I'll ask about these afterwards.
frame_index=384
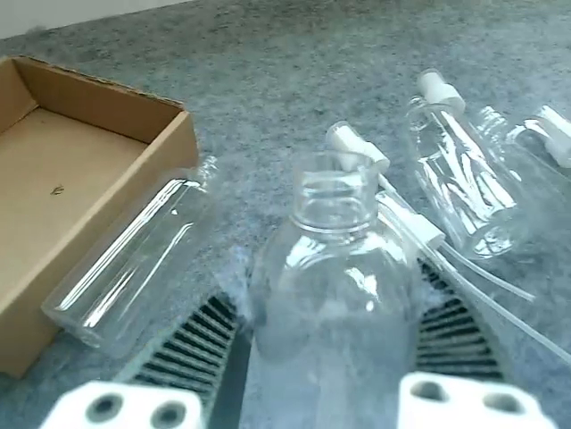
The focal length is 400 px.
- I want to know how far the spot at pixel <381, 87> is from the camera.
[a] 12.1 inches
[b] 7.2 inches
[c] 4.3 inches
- [a]
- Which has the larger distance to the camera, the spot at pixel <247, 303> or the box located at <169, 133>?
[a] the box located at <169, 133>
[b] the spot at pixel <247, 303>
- [a]
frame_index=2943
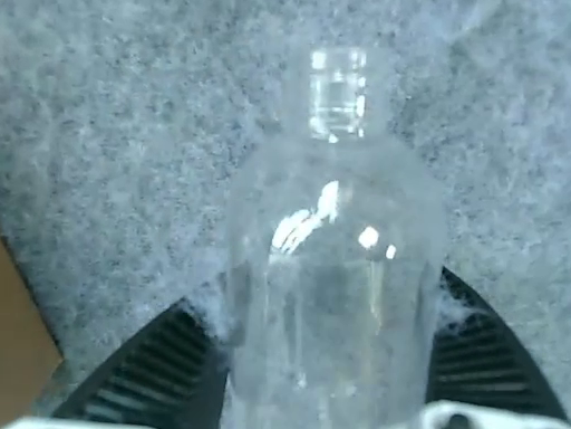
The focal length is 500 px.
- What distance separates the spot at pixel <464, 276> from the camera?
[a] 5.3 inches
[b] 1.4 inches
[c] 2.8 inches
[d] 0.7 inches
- [a]
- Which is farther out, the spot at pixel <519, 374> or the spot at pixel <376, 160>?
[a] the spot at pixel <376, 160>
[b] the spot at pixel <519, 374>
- [a]
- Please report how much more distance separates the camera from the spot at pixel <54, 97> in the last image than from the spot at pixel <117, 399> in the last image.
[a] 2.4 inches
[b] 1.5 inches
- [b]
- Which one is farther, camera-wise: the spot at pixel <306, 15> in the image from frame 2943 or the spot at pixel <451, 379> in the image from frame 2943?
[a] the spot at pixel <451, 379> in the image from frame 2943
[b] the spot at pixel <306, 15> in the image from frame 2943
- [b]
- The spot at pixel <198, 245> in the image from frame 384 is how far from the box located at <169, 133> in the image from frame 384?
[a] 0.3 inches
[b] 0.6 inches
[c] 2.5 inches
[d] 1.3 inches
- [c]
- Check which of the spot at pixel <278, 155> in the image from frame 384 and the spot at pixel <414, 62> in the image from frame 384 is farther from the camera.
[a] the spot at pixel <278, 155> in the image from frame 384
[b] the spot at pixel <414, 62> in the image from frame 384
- [b]
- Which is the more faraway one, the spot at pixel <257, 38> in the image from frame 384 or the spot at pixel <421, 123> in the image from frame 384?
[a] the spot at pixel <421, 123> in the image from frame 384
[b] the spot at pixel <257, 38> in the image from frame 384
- [b]
